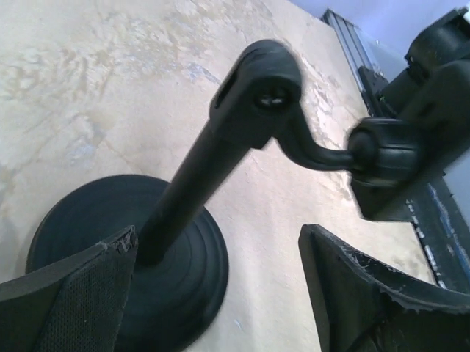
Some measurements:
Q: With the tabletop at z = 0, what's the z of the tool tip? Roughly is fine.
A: 7 centimetres
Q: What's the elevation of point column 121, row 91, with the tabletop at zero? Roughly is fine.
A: 0 centimetres
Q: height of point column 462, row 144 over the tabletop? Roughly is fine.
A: 16 centimetres
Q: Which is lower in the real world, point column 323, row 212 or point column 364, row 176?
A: point column 323, row 212
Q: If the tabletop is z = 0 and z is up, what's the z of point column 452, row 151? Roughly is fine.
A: 15 centimetres
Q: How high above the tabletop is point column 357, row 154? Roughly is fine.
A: 13 centimetres
